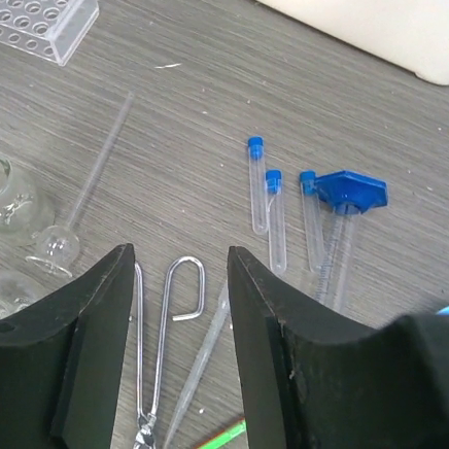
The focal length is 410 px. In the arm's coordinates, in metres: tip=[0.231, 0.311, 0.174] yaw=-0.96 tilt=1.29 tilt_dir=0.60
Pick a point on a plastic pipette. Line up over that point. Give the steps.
Plastic pipette: pixel (217, 324)
Going straight down, the gripper lands at: (178, 320)
Offset right in the picture ≈ 0.029 m
Offset up in the picture ≈ -0.003 m
Picture right, in the arm's axes = (cos(yaw), sin(yaw)) = (cos(-0.96), sin(-0.96)) = (0.574, -0.819)
Picture up, in the arm's axes = (-sin(yaw), cos(yaw)) = (0.819, 0.574)
Move = offset right × picture right + offset up × picture up = 0.029 × (0.574, -0.819) + (-0.003) × (0.819, 0.574) = (0.014, -0.025) m
Goal = tip + move = (0.231, 0.311) + (0.014, -0.025) = (0.245, 0.286) m
Distance to move = √(0.014² + (-0.025)²) = 0.029 m
Already lined up (within 0.02 m)? 0.029 ≥ 0.02, so no
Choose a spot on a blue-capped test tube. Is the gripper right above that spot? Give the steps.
Blue-capped test tube: pixel (256, 145)
Going straight down, the gripper lands at: (178, 320)
Offset right in the picture ≈ 0.064 m
Offset up in the picture ≈ 0.141 m
Picture right, in the arm's axes = (cos(yaw), sin(yaw)) = (cos(-0.96), sin(-0.96)) = (0.574, -0.819)
Picture up, in the arm's axes = (-sin(yaw), cos(yaw)) = (0.819, 0.574)
Move = offset right × picture right + offset up × picture up = 0.064 × (0.574, -0.819) + 0.141 × (0.819, 0.574) = (0.152, 0.029) m
Goal = tip + move = (0.231, 0.311) + (0.152, 0.029) = (0.383, 0.340) m
Distance to move = √(0.152² + 0.029²) = 0.155 m
Lined up (within 0.02 m)? 0.155 ≥ 0.02, so no
